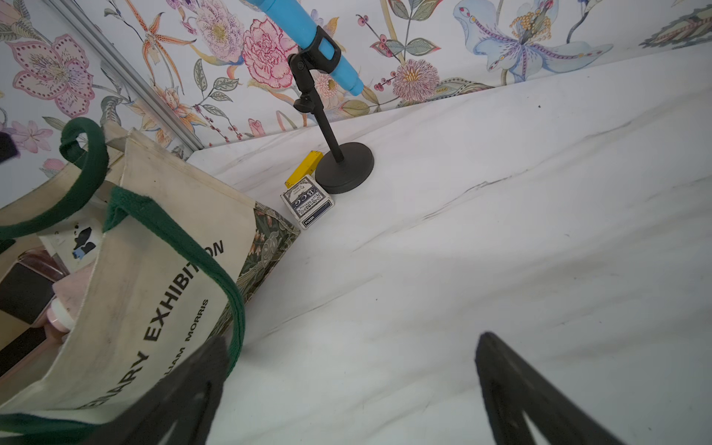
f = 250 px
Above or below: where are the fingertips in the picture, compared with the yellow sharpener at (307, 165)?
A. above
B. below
B
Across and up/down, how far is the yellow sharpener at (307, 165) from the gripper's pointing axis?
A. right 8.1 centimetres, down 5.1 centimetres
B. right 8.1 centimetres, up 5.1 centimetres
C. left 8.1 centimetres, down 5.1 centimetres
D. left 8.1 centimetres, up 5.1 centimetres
C
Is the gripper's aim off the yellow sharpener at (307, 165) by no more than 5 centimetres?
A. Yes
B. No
B
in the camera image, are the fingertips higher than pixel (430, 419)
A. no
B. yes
B
